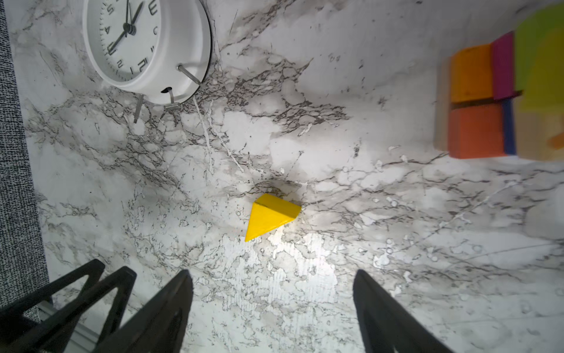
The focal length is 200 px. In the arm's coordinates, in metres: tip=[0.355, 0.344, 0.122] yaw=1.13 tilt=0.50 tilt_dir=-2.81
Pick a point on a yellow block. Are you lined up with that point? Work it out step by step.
Yellow block: at (273, 212)
Spot straight below the gripper: (310, 212)
Gap right in the image ≈ -0.028 m
Gap up in the image ≈ 0.006 m
Image right, in the arm's axes = (cos(yaw), sin(yaw)) = (cos(1.13), sin(1.13)) = (0.427, 0.904)
Image up, in the arm's axes = (-sin(yaw), cos(yaw)) = (-0.904, 0.427)
Move = gap right × image right + gap up × image up = -0.028 × (0.427, 0.904) + 0.006 × (-0.904, 0.427) = (-0.017, -0.023) m
New position = tip + move = (0.355, 0.344) + (-0.017, -0.023) = (0.338, 0.321) m
Length of the move = √((-0.017)² + (-0.023)²) = 0.029 m
Lined up (within 0.02 m)? 0.029 ≥ 0.02, so no
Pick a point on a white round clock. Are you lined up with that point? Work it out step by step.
White round clock: at (147, 41)
Spot straight below the gripper: (310, 212)
Gap right in the image ≈ -0.140 m
Gap up in the image ≈ 0.149 m
Image right, in the arm's axes = (cos(yaw), sin(yaw)) = (cos(1.13), sin(1.13)) = (0.427, 0.904)
Image up, in the arm's axes = (-sin(yaw), cos(yaw)) = (-0.904, 0.427)
Move = gap right × image right + gap up × image up = -0.140 × (0.427, 0.904) + 0.149 × (-0.904, 0.427) = (-0.194, -0.063) m
New position = tip + move = (0.355, 0.344) + (-0.194, -0.063) = (0.161, 0.281) m
Length of the move = √((-0.194)² + (-0.063)²) = 0.204 m
Lined up (within 0.02 m)? 0.204 ≥ 0.02, so no
